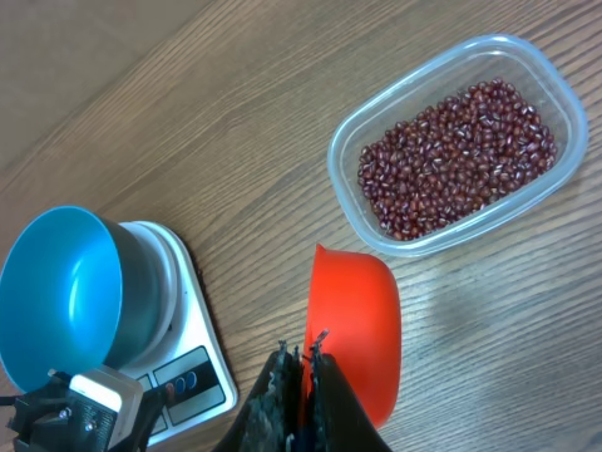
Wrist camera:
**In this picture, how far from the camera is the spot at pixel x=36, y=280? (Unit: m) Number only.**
0.416

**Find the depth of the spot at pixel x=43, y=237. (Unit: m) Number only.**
0.401

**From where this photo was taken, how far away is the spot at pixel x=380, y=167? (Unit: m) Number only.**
0.313

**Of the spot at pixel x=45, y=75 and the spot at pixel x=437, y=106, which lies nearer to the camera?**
spot at pixel x=437, y=106

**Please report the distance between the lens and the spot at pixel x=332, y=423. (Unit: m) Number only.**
0.061

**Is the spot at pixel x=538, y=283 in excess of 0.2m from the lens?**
Yes.

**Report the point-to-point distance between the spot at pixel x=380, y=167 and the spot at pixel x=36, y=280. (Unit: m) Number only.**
0.358

